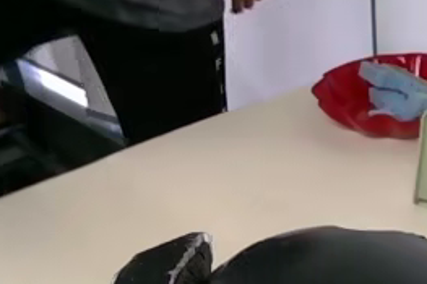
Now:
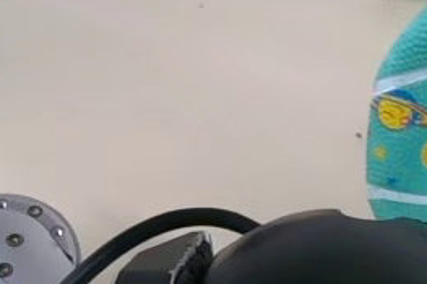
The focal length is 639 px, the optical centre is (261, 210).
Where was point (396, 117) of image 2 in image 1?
out of view
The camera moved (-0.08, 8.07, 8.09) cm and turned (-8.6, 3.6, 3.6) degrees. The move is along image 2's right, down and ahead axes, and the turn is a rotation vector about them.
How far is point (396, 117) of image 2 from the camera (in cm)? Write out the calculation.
Same point in image 1: out of view, so can't triangulate
Depth by eye ≈ 24.7 cm
